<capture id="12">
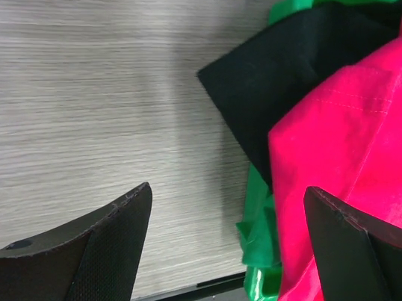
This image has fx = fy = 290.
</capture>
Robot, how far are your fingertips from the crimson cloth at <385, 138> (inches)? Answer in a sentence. The gap is 3.5in.
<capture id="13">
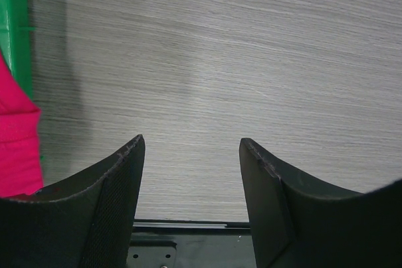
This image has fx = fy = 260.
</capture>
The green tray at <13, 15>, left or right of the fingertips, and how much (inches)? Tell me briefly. Estimate: 5.0in left.
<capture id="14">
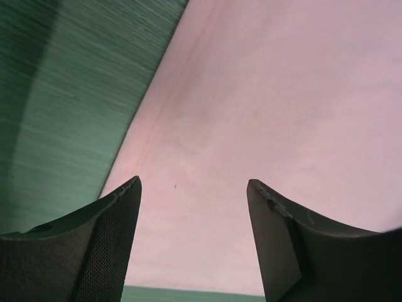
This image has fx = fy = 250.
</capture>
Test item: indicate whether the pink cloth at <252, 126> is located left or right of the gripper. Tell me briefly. The pink cloth at <252, 126>? right.
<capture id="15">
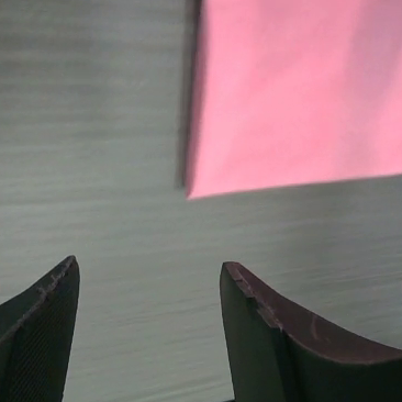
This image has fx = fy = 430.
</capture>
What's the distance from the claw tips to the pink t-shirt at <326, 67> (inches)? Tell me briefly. roughly 8.1in
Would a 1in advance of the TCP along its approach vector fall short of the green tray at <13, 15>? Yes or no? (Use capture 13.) yes
